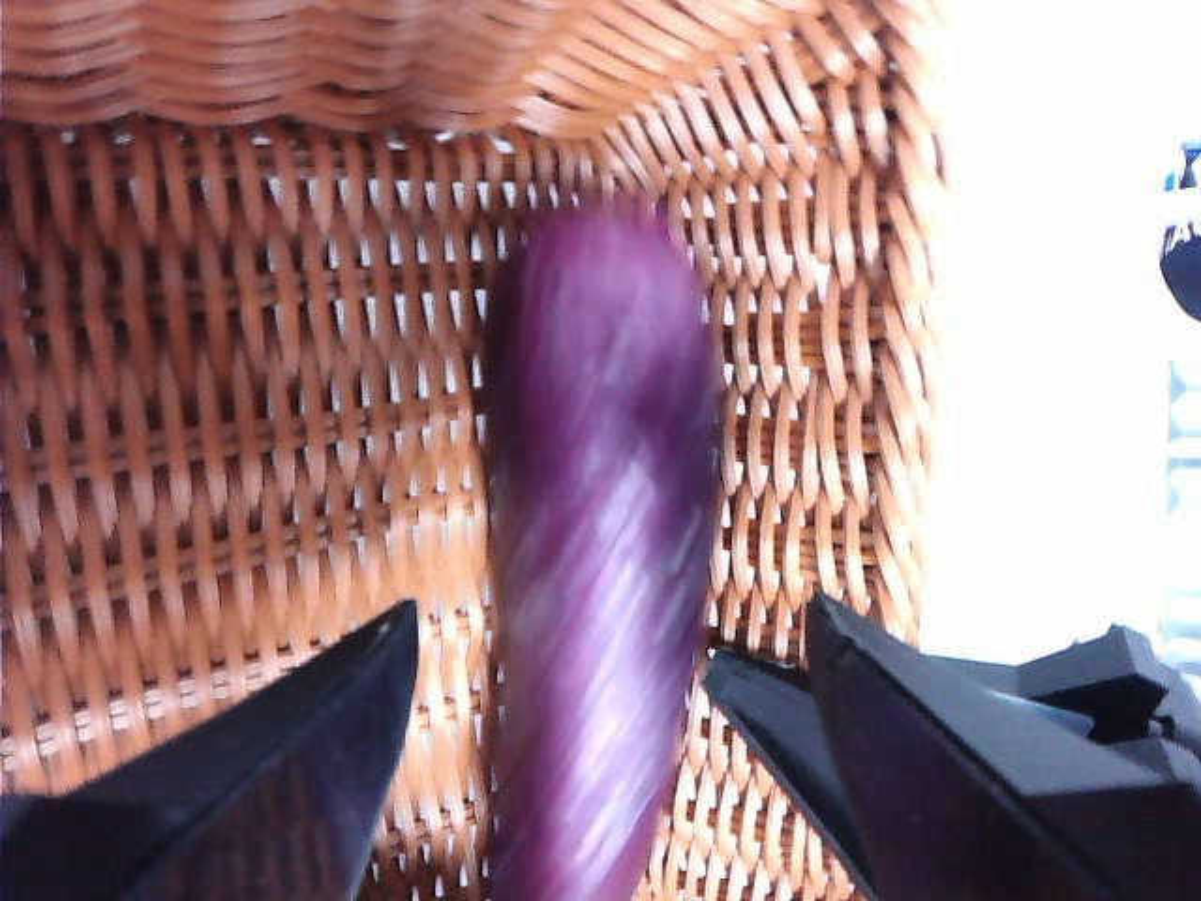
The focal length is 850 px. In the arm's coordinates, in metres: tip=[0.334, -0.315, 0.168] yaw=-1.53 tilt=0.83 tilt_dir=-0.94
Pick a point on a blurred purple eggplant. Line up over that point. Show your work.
Blurred purple eggplant: pixel (601, 562)
Where the gripper would land: (614, 624)
Gap right in the picture ≈ 0.018 m
Gap up in the picture ≈ 0.007 m
Picture right, in the arm's axes = (cos(yaw), sin(yaw)) = (cos(-1.53), sin(-1.53)) = (0.041, -0.999)
Picture up, in the arm's axes = (-sin(yaw), cos(yaw)) = (0.999, 0.041)
Move = gap right × picture right + gap up × picture up = 0.018 × (0.041, -0.999) + 0.007 × (0.999, 0.041) = (0.008, -0.018) m
New position = tip + move = (0.334, -0.315) + (0.008, -0.018) = (0.342, -0.333) m
Distance to move = √(0.008² + (-0.018)²) = 0.01970 m
Already lined up (within 0.02 m)? 0.01970 < 0.02, so yes
